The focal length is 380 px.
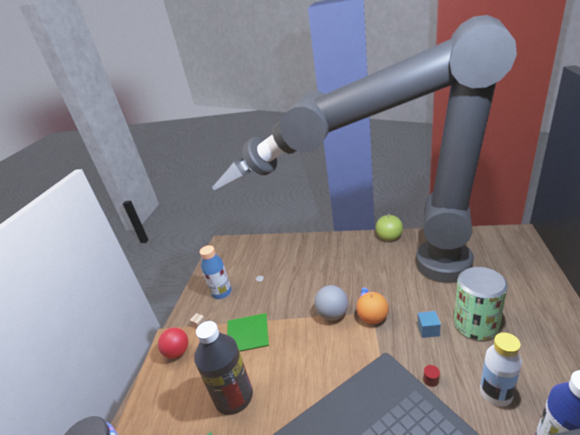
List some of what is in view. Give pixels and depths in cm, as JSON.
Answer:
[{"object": "bottle", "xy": [501, 370], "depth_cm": 52.1}, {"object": "ball", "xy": [331, 302], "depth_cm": 71.1}, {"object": "cap", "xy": [431, 375], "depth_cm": 59.5}, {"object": "tile", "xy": [249, 332], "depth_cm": 75.1}]

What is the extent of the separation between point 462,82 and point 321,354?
51.0 cm

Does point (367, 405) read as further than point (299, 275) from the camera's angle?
No

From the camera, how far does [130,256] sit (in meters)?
2.601

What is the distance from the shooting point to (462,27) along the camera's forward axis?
588 mm

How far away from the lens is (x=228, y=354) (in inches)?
22.25

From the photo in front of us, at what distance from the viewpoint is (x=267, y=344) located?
28.30 inches

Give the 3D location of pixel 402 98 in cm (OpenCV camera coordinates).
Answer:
(18.5, -19.7, 62.8)

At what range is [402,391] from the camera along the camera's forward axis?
59.2cm

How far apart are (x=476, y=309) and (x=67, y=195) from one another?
0.977m

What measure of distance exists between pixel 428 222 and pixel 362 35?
0.960m

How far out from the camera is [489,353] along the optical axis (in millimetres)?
539

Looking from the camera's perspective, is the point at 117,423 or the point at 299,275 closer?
the point at 117,423

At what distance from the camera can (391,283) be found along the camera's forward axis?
0.808 m

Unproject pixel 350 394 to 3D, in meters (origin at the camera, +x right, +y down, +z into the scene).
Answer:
(0.096, 0.281, 0.602)

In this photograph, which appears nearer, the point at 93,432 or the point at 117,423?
the point at 93,432

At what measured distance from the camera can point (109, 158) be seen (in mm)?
2607

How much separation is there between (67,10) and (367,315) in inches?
103.10
